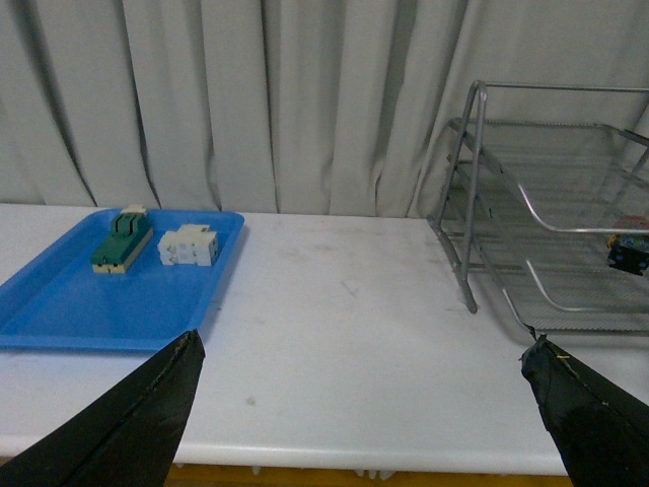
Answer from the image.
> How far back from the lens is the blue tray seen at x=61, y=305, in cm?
Depth: 51.8cm.
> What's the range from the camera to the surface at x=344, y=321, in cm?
It's about 50.8cm away.
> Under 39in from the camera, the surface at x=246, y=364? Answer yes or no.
Yes
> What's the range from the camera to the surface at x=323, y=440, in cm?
The camera is 36.7cm from the surface at x=323, y=440.
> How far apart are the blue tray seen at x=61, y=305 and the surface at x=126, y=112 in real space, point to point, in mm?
Roughly 326mm in a straight line.
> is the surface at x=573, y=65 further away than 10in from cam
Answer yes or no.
Yes
